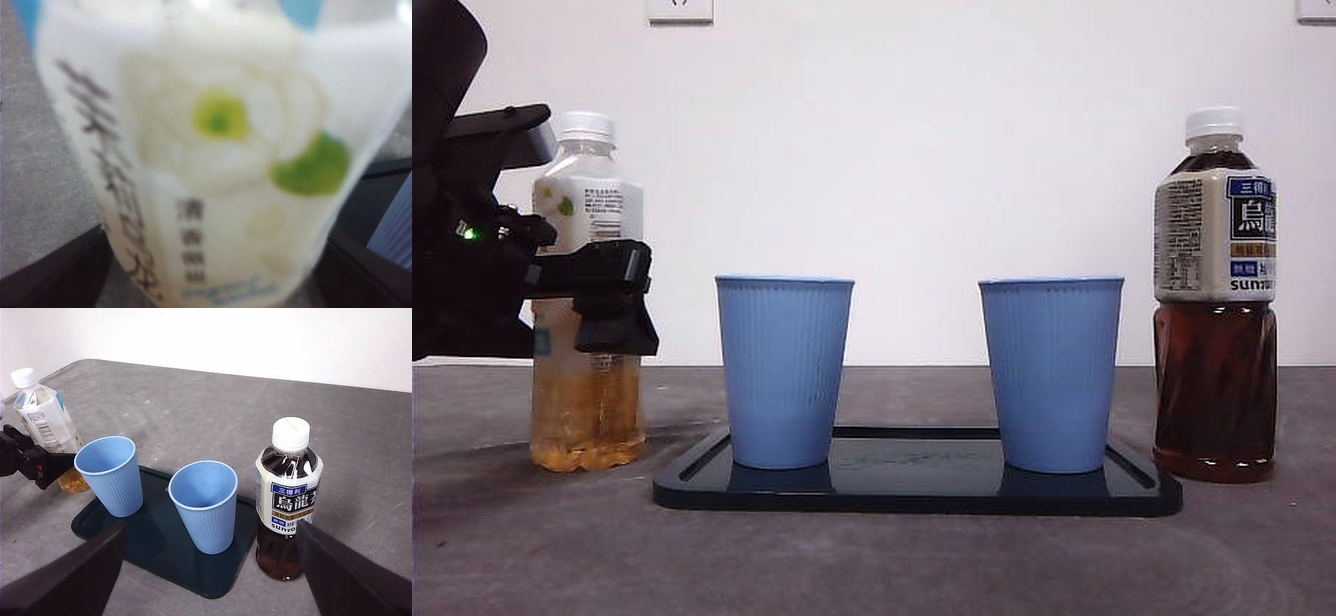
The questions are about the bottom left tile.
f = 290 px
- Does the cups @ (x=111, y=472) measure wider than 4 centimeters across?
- Yes
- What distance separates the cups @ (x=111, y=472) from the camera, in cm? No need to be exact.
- About 38 centimeters
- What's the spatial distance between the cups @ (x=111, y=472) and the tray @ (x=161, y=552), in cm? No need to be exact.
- About 13 centimeters
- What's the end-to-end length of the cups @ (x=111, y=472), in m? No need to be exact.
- About 0.12 meters
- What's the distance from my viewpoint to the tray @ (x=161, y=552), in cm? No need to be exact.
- About 40 centimeters
